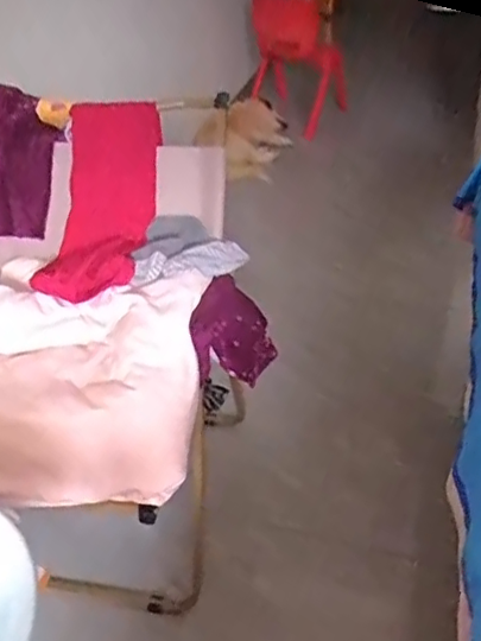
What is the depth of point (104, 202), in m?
1.083
